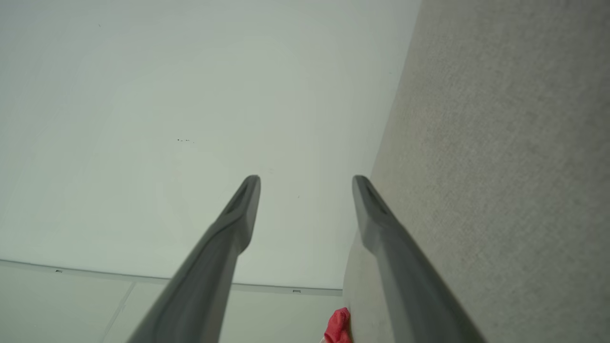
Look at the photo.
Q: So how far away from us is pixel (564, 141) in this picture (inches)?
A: Maybe 4.8 inches.
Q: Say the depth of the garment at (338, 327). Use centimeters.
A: 53.2 centimeters.
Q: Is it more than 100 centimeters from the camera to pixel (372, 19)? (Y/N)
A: N
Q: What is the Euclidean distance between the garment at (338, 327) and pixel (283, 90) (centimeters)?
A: It comes to 57.8 centimeters.
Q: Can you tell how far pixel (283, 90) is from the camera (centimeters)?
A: 57.6 centimeters from the camera.
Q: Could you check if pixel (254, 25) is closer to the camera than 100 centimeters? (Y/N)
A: Y
